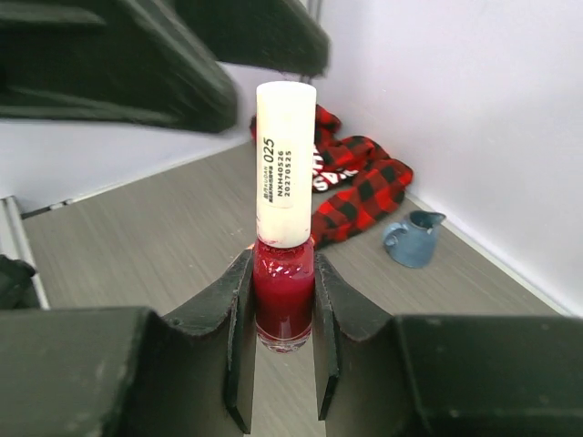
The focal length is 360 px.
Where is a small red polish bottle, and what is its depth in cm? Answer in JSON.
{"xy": [286, 104], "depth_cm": 8.6}
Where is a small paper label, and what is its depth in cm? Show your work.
Location: (278, 157)
Edges: (278, 142), (278, 207)
Span in pixels = 207 - 142 = 65 px
Actual span: about 1.8 cm
Distance = focal length * actual span / span in pixels = 360 * 1.8 / 65 = 10.0 cm
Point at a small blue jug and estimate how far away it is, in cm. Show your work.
Location: (410, 240)
Edges: (401, 263), (419, 211)
Span in pixels = sqrt((419 - 401)^2 + (263 - 211)^2) = 55 px
Actual span: about 10.3 cm
Distance = focal length * actual span / span in pixels = 360 * 10.3 / 55 = 67.4 cm
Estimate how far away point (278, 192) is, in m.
0.097
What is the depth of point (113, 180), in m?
0.798
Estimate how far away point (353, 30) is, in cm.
79.0
